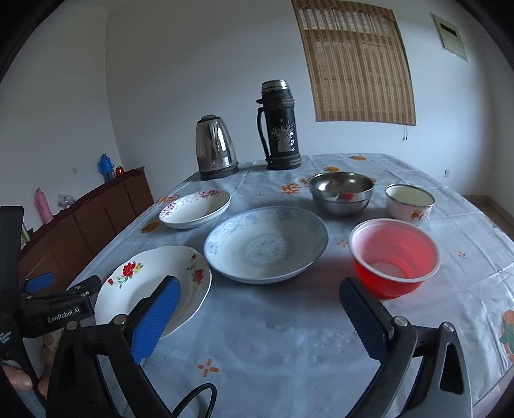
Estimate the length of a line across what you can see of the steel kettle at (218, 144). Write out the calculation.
True span ≈ 14.6 cm
Opposite edges: (195, 150), (232, 142)
Apparent span = √((232 − 195)² + (150 − 142)²) = 38 px
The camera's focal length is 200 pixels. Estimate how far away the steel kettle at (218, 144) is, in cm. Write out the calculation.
Depth = focal length × true span / apparent span = 200 × 14.6 / 38 = 76.8 cm
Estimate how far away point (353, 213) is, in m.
0.324
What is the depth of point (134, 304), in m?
0.219
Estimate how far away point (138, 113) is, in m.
1.891
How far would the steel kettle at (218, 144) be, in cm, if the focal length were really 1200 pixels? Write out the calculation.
Depth = focal length × true span / apparent span = 1200 × 14.6 / 38 = 461.1 cm
